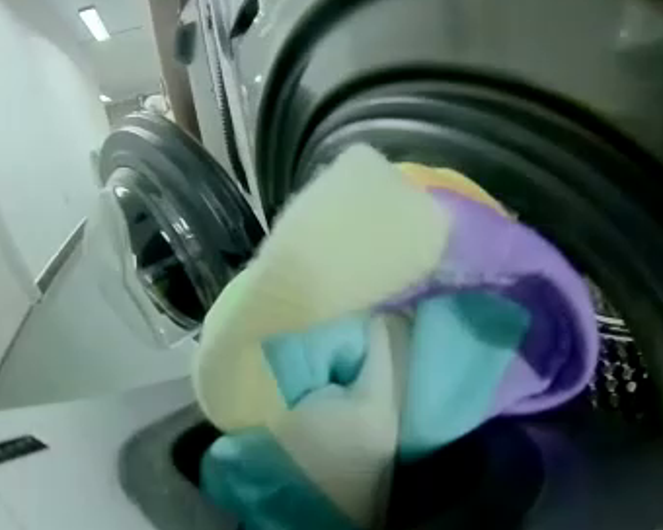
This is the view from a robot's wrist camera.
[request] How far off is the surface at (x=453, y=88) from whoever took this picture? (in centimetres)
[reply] 8 cm, roughly.
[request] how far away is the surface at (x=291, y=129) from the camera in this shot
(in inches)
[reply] It's roughly 8 in from the lens.
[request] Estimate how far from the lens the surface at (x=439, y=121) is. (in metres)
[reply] Looks like 0.09 m.
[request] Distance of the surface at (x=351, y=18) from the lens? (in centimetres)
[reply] The surface at (x=351, y=18) sits about 9 cm away.
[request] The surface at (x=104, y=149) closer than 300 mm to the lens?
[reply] no
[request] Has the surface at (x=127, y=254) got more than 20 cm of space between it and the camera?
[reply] yes
